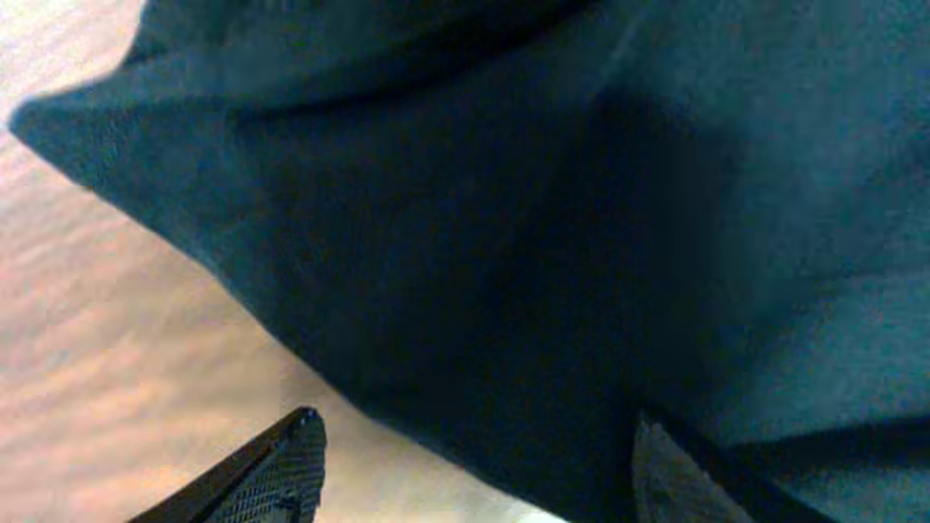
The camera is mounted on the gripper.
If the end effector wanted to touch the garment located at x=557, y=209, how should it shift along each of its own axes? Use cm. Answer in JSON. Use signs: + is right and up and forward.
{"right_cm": 1.9, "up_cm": 4.0, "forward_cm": 1.9}
